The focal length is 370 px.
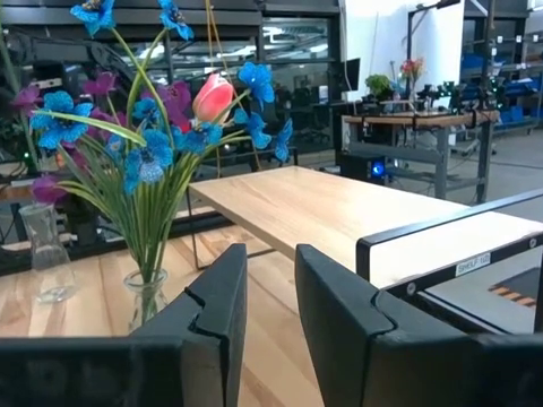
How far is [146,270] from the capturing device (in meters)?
0.35

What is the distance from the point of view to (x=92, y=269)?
62.4cm

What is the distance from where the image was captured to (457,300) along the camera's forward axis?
1.520 feet

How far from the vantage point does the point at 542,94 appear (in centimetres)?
548.1

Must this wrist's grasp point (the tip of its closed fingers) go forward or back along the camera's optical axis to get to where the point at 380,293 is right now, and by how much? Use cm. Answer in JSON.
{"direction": "back", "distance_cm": 3.5}

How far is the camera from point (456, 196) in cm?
335.7

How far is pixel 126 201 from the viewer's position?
302 millimetres

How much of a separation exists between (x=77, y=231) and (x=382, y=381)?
732 millimetres

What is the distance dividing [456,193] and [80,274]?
3410mm

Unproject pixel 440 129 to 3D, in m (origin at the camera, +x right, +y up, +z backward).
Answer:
(1.357, 0.599, -3.058)

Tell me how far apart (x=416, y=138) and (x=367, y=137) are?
1.586 feet

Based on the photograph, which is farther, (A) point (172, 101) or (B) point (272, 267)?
(B) point (272, 267)

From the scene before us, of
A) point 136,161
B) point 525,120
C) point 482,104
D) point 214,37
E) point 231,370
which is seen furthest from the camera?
point 525,120

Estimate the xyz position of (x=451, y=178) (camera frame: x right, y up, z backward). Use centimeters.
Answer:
(158.8, 22.6, -336.6)

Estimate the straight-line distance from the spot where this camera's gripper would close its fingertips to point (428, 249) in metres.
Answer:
0.20

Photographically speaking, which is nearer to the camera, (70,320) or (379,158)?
(70,320)

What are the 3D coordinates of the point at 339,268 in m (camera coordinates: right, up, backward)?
(0.016, -0.015, -0.088)

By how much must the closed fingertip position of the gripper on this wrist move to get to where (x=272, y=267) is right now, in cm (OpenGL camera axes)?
(-0.3, -8.5, -48.6)

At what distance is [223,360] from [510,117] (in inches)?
258.26

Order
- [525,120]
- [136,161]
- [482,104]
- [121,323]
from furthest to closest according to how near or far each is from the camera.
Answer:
[525,120], [482,104], [121,323], [136,161]

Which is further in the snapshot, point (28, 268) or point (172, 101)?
point (28, 268)

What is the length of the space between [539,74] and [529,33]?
0.57 metres

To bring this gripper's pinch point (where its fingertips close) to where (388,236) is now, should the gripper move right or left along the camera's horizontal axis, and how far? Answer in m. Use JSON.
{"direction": "right", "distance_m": 0.067}

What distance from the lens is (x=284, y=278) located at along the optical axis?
0.56m

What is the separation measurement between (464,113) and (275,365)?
3.20 metres

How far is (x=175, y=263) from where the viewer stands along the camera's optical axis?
63.2cm

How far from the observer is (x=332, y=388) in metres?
0.08
